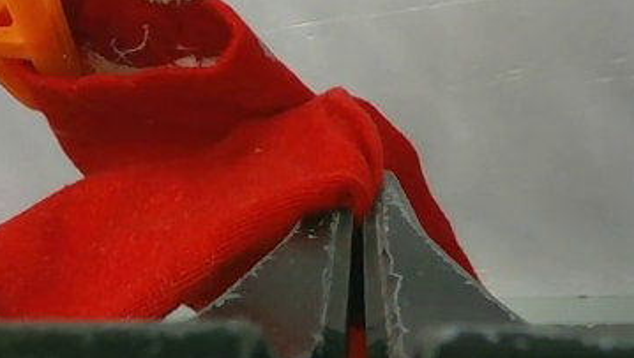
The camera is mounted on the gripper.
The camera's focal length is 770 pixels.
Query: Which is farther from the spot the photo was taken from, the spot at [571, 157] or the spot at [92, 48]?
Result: The spot at [571, 157].
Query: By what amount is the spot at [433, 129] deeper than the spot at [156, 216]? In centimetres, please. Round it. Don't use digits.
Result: Thirty-one centimetres.
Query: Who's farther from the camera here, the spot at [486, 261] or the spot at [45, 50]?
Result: The spot at [486, 261].
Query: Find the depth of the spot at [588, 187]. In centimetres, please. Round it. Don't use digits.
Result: Forty-five centimetres.
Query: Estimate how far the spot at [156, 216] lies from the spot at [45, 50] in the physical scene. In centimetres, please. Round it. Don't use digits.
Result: Four centimetres.
